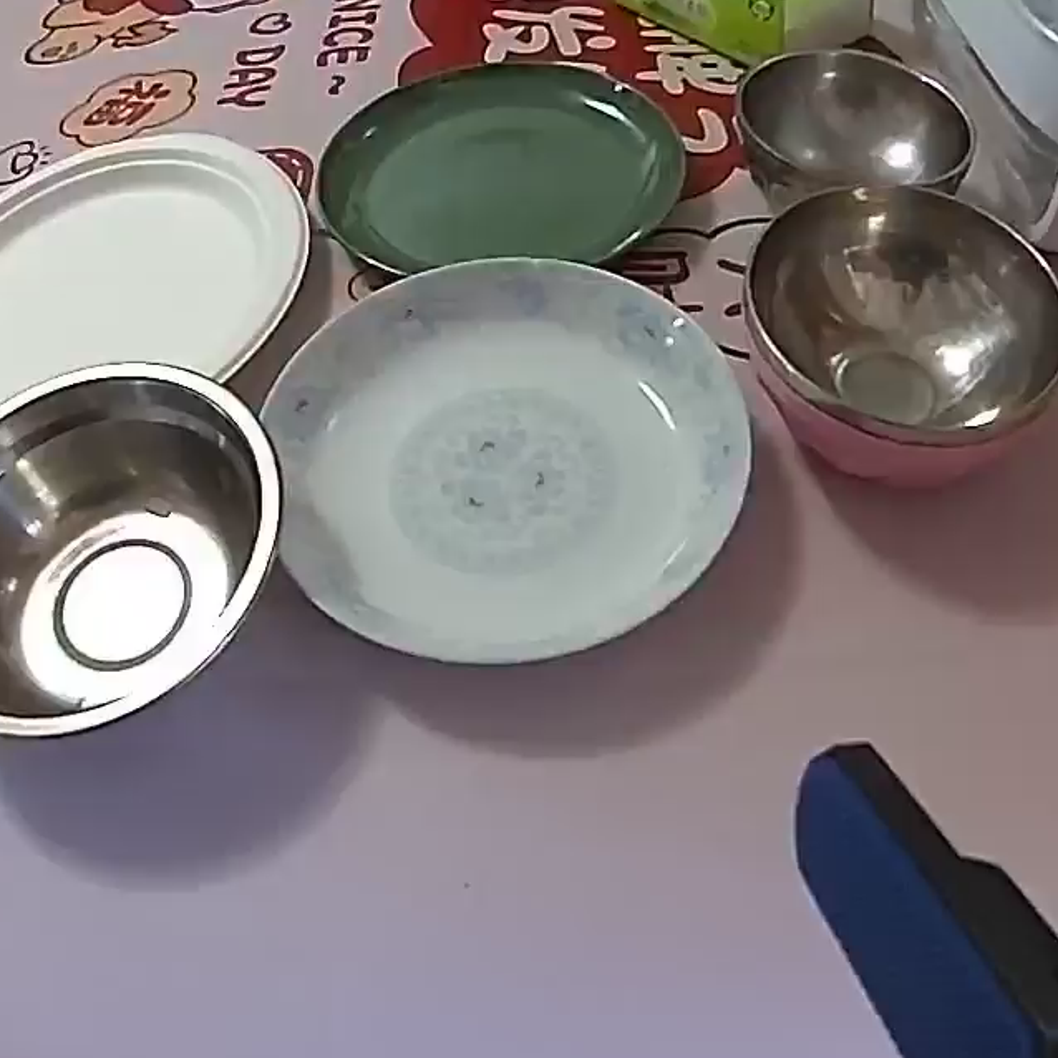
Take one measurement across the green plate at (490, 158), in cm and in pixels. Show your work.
Actual size ≈ 17.4 cm
Opposite edges: (319, 176), (683, 157)
Size in pixels = √((683 - 319)² + (176 - 157)²) = 364 px
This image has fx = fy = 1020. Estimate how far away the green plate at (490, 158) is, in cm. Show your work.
Distance from the camera = focal length · actual size / size in pixels = 1020 · 17.4 / 364 = 48.8 cm
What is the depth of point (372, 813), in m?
0.306
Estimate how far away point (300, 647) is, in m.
0.348
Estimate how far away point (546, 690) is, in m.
0.323
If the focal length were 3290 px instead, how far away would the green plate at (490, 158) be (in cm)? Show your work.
Distance from the camera = focal length · actual size / size in pixels = 3290 · 17.4 / 364 = 157.3 cm
